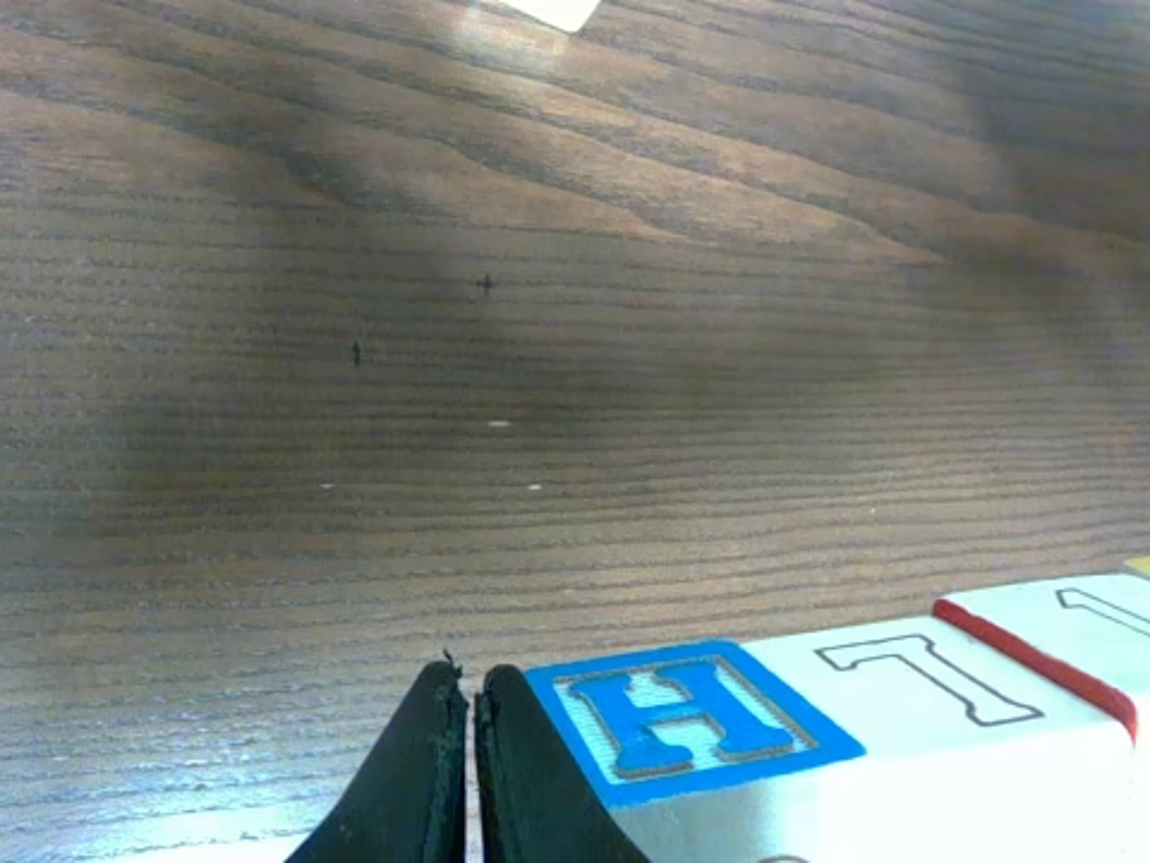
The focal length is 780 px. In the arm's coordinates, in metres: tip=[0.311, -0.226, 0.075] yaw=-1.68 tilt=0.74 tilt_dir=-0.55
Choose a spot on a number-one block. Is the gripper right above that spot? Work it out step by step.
Number-one block: pixel (861, 744)
Going straight down, the gripper lands at: (329, 655)
Gap right in the picture ≈ 0.032 m
Gap up in the picture ≈ 0.000 m
Picture right, in the arm's axes = (cos(yaw), sin(yaw)) = (cos(-1.68), sin(-1.68)) = (-0.109, -0.994)
Picture up, in the arm's axes = (-sin(yaw), cos(yaw)) = (0.994, -0.109)
Move = gap right × picture right + gap up × picture up = 0.032 × (-0.109, -0.994) + 0.000 × (0.994, -0.109) = (-0.003, -0.032) m
New position = tip + move = (0.311, -0.226) + (-0.003, -0.032) = (0.308, -0.258) m
Length of the move = √((-0.003)² + (-0.032)²) = 0.032 m
Lined up (within 0.02 m)? 0.032 ≥ 0.02, so no
